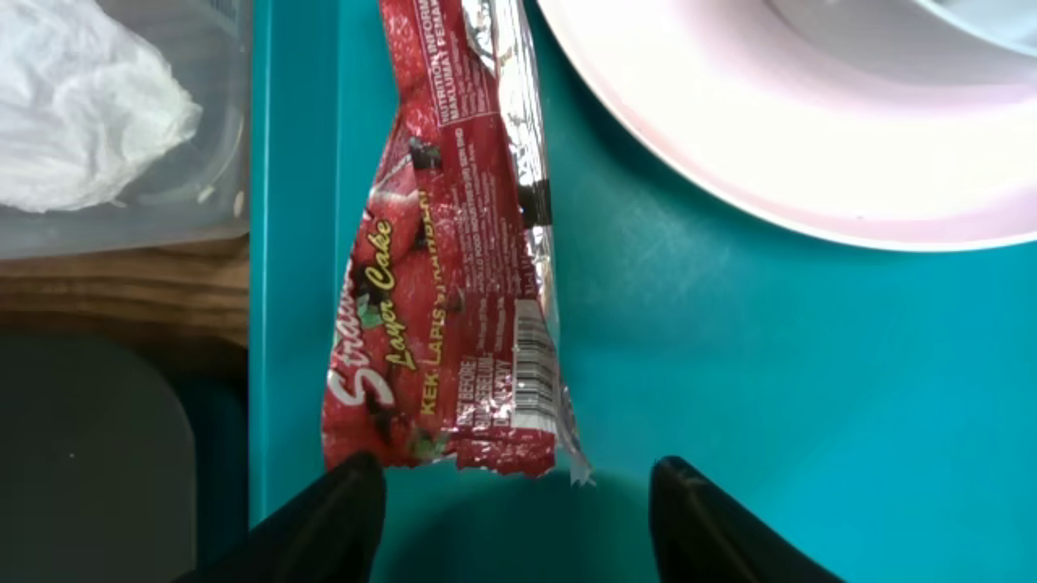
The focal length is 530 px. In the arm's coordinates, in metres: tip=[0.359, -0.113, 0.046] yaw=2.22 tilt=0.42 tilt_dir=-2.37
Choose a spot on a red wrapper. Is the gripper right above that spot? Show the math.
Red wrapper: pixel (448, 389)
Going straight down, the gripper lands at: (524, 421)
Error right in the image ≈ -0.020 m
Error up in the image ≈ 0.007 m
Image right, in the arm's axes = (cos(yaw), sin(yaw)) = (cos(2.22), sin(2.22)) = (-0.605, 0.797)
Image up, in the arm's axes = (-sin(yaw), cos(yaw)) = (-0.797, -0.605)
Move = error right × image right + error up × image up = -0.020 × (-0.605, 0.797) + 0.007 × (-0.797, -0.605) = (0.007, -0.020) m
New position = tip + move = (0.359, -0.113) + (0.007, -0.020) = (0.366, -0.133) m
Length of the move = √(0.007² + (-0.020)²) = 0.021 m
Lined up (within 0.02 m)? 0.021 ≥ 0.02, so no
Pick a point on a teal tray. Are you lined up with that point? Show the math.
Teal tray: pixel (786, 357)
Going straight down, the gripper lands at: (524, 421)
Error right in the image ≈ 0.071 m
Error up in the image ≈ 0.015 m
Image right, in the arm's axes = (cos(yaw), sin(yaw)) = (cos(2.22), sin(2.22)) = (-0.605, 0.797)
Image up, in the arm's axes = (-sin(yaw), cos(yaw)) = (-0.797, -0.605)
Move = error right × image right + error up × image up = 0.071 × (-0.605, 0.797) + 0.015 × (-0.797, -0.605) = (-0.055, 0.048) m
New position = tip + move = (0.359, -0.113) + (-0.055, 0.048) = (0.304, -0.065) m
Length of the move = √((-0.055)² + 0.048²) = 0.073 m
Lined up (within 0.02 m)? 0.073 ≥ 0.02, so no
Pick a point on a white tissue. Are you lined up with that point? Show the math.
White tissue: pixel (99, 112)
Going straight down, the gripper lands at: (524, 421)
Error right in the image ≈ -0.105 m
Error up in the image ≈ 0.076 m
Image right, in the arm's axes = (cos(yaw), sin(yaw)) = (cos(2.22), sin(2.22)) = (-0.605, 0.797)
Image up, in the arm's axes = (-sin(yaw), cos(yaw)) = (-0.797, -0.605)
Move = error right × image right + error up × image up = -0.105 × (-0.605, 0.797) + 0.076 × (-0.797, -0.605) = (0.003, -0.130) m
New position = tip + move = (0.359, -0.113) + (0.003, -0.130) = (0.362, -0.243) m
Length of the move = √(0.003² + (-0.130)²) = 0.130 m
Lined up (within 0.02 m)? 0.130 ≥ 0.02, so no
